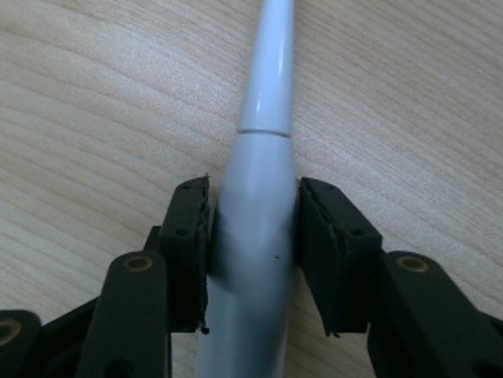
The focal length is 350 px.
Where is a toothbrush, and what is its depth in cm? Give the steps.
Pixel: (241, 351)
Endpoints: (223, 181), (295, 189)
Apparent size = √((295 − 223)² + (189 − 181)²) = 72 px
True size ≈ 1.8 cm
Depth = focal length × true size ÷ apparent size = 350 × 1.8 ÷ 72 = 8.8 cm
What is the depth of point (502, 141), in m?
0.11
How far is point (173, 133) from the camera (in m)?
0.12
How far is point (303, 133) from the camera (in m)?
0.11
